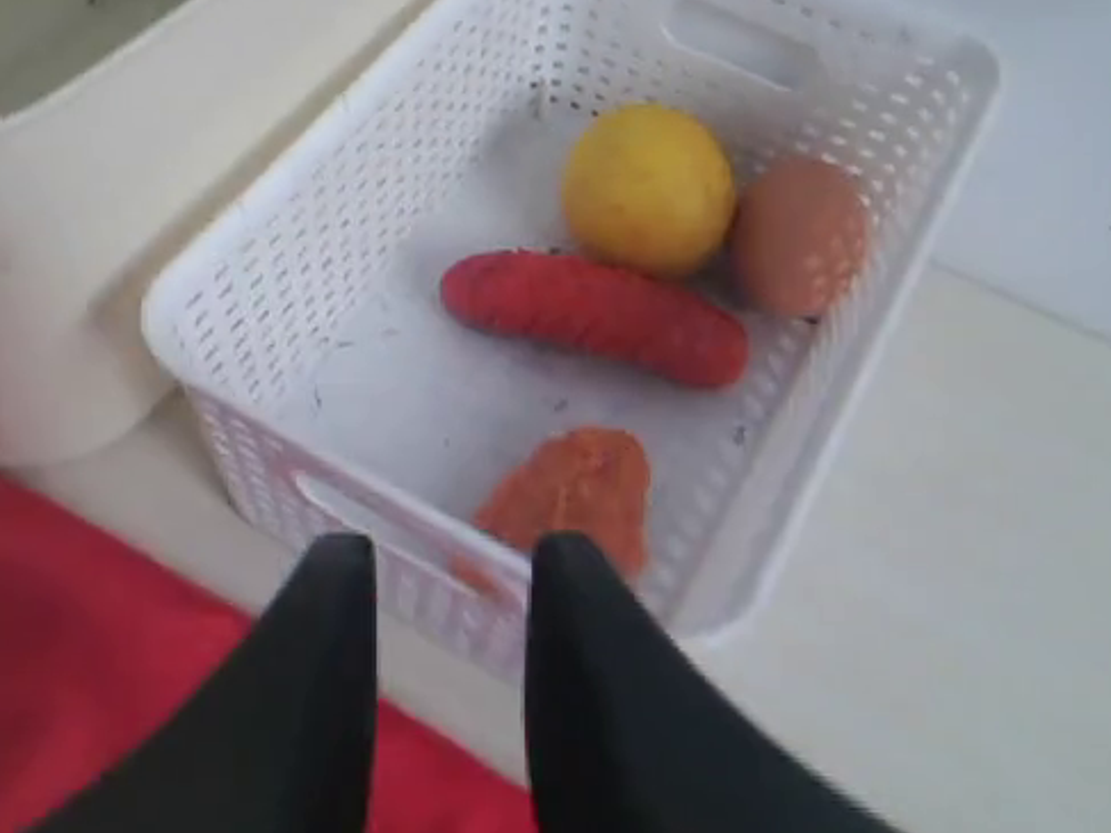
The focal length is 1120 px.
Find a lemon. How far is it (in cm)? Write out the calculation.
Pixel: (644, 188)
Edges: (566, 163), (735, 212)
Size in the image = √((735 − 566)² + (212 − 163)²) = 176 px
Physical size ≈ 5.4 cm
Depth = focal length × physical size ÷ size in the image = 1120 × 5.4 ÷ 176 = 34.4 cm
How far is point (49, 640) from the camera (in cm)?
28.6
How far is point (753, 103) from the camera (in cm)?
36.9
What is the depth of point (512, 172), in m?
0.394
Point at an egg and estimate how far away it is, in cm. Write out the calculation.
Pixel: (799, 236)
Edges: (783, 315), (820, 159)
Size in the image = √((820 − 783)² + (315 − 159)²) = 160 px
Physical size ≈ 5.1 cm
Depth = focal length × physical size ÷ size in the image = 1120 × 5.1 ÷ 160 = 35.7 cm
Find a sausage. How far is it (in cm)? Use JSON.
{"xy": [596, 318], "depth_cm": 33.3}
